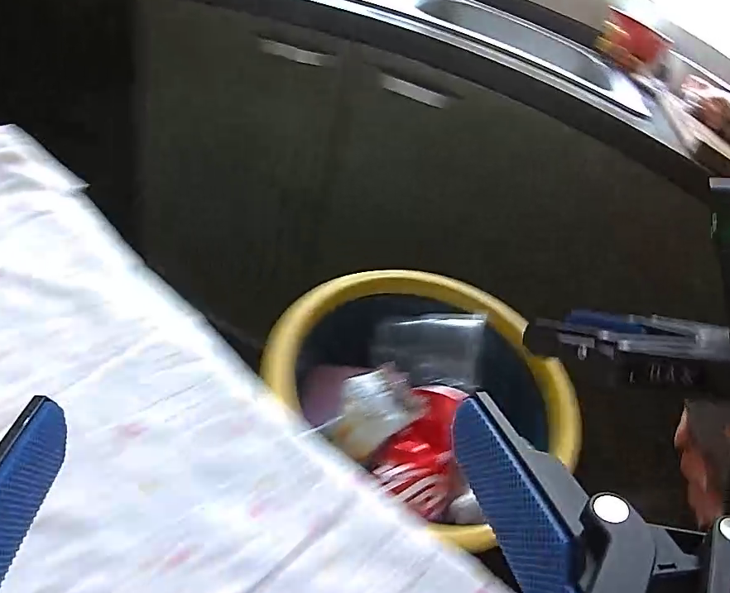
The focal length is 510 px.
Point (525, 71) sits 56.4 cm from the camera.
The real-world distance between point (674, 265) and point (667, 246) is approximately 3.2 cm.
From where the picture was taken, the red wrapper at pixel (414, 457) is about 33.2 cm away.
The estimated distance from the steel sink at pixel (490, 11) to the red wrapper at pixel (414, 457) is 87.1 cm.
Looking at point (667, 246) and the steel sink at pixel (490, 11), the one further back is the steel sink at pixel (490, 11).
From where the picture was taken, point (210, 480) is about 21.1 cm away.
